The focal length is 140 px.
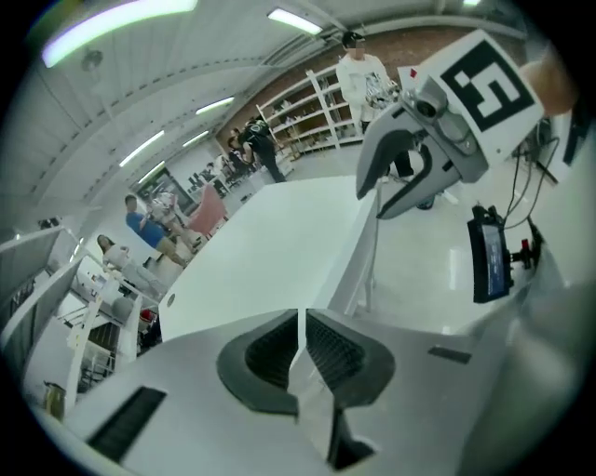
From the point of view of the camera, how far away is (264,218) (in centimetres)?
52.6

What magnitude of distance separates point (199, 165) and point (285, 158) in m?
4.048

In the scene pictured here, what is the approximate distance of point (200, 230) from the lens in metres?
2.027

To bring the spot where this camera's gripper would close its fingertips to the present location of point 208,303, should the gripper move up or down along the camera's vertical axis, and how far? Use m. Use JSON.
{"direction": "down", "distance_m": 0.132}

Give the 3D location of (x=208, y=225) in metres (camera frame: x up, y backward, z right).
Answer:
(0.222, -2.052, -1.502)

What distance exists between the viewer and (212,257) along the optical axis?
0.493 meters

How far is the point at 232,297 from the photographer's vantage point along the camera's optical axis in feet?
1.065

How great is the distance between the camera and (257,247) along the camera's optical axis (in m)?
0.422

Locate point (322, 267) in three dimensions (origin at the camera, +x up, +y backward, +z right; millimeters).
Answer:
(-59, -283, 47)

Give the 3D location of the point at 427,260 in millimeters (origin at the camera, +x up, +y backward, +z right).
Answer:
(-162, -819, 944)

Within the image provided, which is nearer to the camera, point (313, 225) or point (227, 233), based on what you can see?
point (313, 225)

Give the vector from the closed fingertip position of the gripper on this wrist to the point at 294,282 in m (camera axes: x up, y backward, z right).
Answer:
(-0.038, -0.178, -0.019)

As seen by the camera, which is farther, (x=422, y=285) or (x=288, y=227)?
(x=422, y=285)

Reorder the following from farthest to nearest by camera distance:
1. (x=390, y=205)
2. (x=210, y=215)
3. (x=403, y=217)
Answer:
(x=210, y=215) > (x=403, y=217) > (x=390, y=205)

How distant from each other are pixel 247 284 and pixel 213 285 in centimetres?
14.1

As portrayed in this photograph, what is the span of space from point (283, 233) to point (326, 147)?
409.1cm

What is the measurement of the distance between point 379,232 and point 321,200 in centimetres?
96.5

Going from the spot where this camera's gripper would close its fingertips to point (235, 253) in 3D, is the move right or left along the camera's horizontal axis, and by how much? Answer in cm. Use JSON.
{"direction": "left", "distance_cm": 22.9}

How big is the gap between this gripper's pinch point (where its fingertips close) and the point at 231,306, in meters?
0.287

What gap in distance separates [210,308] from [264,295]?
7.07 inches

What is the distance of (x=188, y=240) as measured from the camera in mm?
2540

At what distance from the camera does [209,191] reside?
1.971 metres

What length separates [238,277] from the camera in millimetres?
365

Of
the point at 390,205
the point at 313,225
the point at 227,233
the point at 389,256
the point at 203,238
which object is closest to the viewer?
the point at 390,205

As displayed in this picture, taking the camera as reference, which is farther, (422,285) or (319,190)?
(422,285)

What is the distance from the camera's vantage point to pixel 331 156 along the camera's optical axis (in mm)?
3010

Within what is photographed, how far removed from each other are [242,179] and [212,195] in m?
3.157
